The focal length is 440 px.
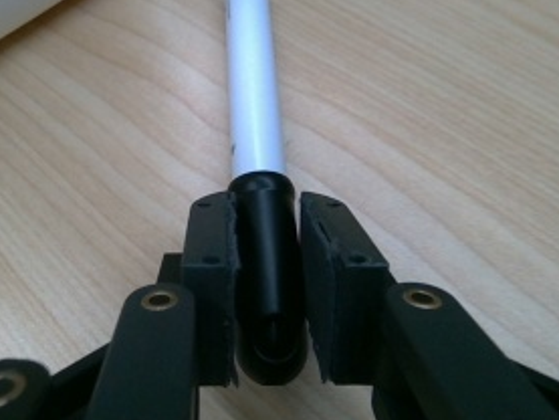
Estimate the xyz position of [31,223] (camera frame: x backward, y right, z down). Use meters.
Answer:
(-0.116, -0.070, 0.004)

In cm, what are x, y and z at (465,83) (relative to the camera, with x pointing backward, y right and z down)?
(-15.3, 6.2, -4.2)

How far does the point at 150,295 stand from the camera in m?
0.067

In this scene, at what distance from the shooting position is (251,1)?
5.45 inches

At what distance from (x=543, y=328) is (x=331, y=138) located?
0.247 feet

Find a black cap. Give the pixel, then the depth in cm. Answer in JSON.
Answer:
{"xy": [267, 257], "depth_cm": 8.9}

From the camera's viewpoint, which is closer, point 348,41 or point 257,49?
point 257,49

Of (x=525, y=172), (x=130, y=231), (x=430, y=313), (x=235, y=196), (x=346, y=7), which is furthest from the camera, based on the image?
(x=346, y=7)

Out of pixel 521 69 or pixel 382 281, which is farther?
pixel 521 69

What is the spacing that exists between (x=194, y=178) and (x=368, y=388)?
0.236ft

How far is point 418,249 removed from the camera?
126 mm

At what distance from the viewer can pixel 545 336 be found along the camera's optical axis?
0.120m

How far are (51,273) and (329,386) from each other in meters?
0.076

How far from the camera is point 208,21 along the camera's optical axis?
0.508ft

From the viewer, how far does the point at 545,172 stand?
0.141 metres

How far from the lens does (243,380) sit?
92 mm

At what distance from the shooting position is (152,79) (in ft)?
0.462

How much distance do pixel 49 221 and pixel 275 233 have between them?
0.069 metres
